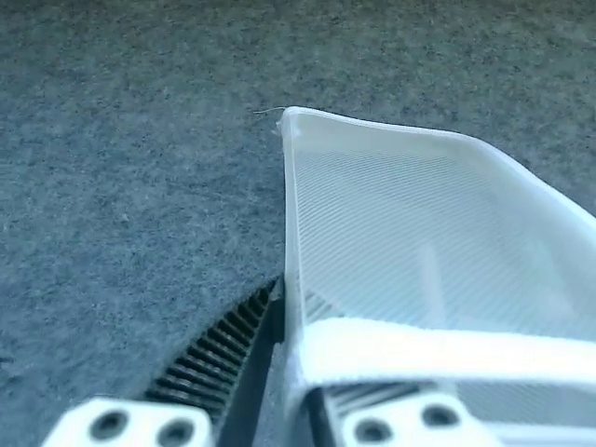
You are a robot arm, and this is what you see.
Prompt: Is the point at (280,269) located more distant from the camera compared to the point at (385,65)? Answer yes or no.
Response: No.

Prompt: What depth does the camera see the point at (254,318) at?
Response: I'd say 10.6 centimetres.

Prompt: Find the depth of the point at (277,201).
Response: Approximately 29.2 centimetres.

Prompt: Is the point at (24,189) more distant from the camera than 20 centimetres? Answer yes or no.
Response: Yes.

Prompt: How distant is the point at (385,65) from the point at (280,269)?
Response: That's roughly 18.4 centimetres.

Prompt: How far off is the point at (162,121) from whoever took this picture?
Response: It's about 33.0 centimetres away.

